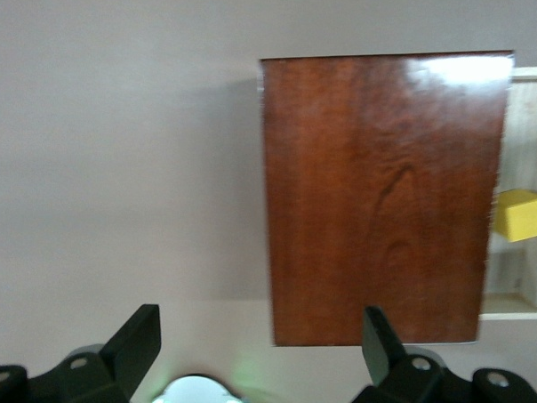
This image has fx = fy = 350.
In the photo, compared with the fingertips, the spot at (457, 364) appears lower.
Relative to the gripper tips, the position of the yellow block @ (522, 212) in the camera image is higher.
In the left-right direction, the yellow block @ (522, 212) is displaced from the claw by 12.0 in right.
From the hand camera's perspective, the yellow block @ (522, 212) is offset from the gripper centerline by 0.7 in up.
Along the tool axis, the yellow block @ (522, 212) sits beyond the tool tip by 10.2 in.
